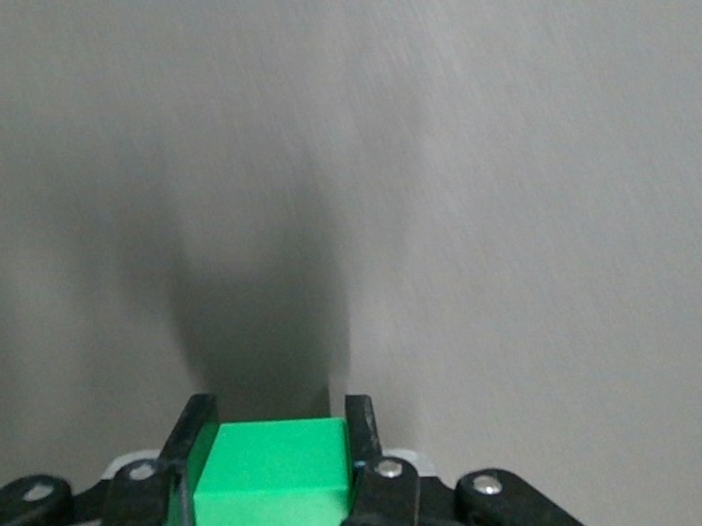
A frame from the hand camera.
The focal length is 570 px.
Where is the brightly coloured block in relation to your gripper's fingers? Between the two fingers
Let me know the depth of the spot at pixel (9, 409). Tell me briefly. 17.3 cm from the camera.
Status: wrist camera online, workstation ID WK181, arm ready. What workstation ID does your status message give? WK181
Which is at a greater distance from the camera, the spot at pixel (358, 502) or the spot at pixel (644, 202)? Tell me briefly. The spot at pixel (644, 202) is the more distant one.
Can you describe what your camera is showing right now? A black gripper with silver screws holds a bright green block in front of a plain grey surface with a dark shadow on it.
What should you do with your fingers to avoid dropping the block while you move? Keep them firmly closed
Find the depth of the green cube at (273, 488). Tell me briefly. The camera is 12.6 cm from the green cube at (273, 488).
